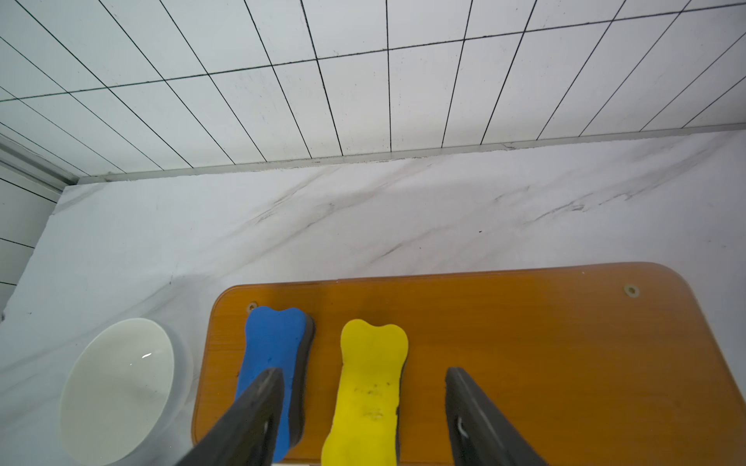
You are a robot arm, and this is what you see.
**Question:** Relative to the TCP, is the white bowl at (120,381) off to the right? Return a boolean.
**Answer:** False

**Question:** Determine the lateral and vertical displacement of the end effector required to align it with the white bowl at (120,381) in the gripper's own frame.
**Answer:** Go 0.288 m left and 0.196 m down.

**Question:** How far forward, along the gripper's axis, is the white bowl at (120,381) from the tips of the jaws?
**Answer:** 0.138 m in the pointing direction.

